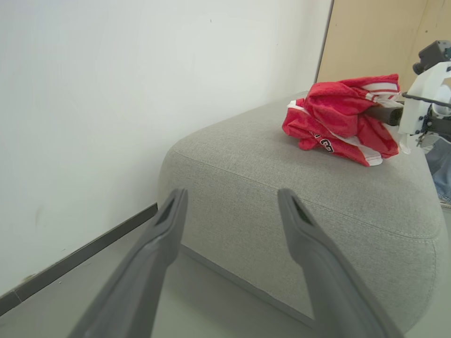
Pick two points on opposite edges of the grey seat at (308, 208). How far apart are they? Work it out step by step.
Real span ≈ 52.7 cm
Edges: (177, 142), (443, 276)
Apparent span = √((443 - 177)² + (276 - 142)²) = 298 px
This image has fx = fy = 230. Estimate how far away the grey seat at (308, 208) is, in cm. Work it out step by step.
Distance from the camera = focal length × real span / apparent span = 230 × 52.7 / 298 = 40.7 cm
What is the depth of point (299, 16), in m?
1.23
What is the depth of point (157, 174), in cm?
76.9
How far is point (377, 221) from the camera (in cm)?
33.5
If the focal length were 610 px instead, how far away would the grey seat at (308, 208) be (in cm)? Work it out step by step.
Distance from the camera = focal length × real span / apparent span = 610 × 52.7 / 298 = 107.9 cm
